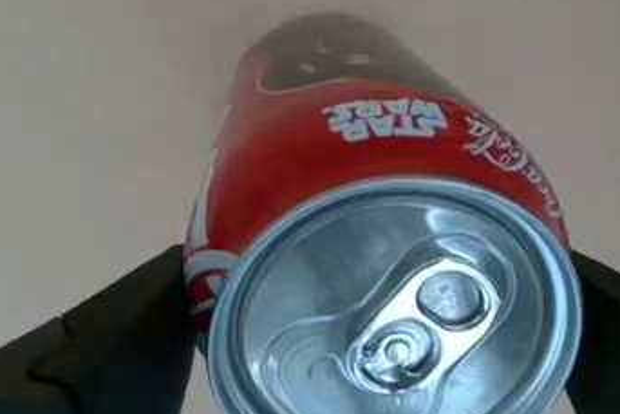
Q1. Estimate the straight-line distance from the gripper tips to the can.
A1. around 2.9 centimeters

